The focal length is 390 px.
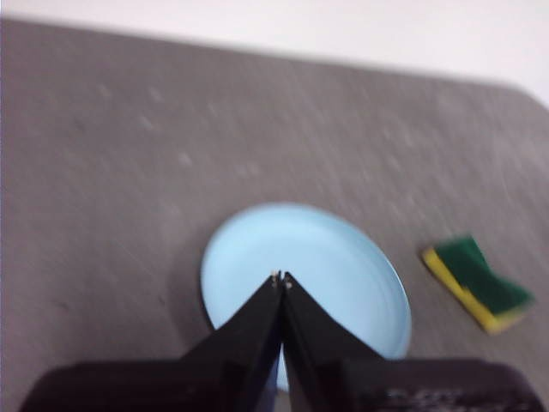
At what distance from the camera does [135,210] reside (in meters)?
0.398

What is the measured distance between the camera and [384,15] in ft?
2.596

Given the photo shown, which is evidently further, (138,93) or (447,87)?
(447,87)

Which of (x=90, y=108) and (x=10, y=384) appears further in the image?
(x=90, y=108)

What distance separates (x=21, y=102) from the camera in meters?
0.463

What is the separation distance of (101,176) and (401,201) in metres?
0.381

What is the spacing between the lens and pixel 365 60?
2.804ft

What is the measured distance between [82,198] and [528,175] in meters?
0.715

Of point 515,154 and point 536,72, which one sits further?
point 536,72

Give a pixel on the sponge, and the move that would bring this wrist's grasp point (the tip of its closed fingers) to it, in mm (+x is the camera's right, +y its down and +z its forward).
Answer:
[477,283], offset (216, 56, 310)

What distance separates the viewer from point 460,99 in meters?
0.880

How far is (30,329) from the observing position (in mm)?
292

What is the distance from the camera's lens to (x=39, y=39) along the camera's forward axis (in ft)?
1.864

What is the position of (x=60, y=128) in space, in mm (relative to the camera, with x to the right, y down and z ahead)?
(-254, -90, 451)

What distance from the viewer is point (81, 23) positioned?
24.81 inches

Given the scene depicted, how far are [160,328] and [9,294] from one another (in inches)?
4.67

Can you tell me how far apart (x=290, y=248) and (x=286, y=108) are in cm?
29.7

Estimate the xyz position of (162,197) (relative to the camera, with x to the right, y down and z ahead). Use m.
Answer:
(-0.128, -0.009, 0.421)
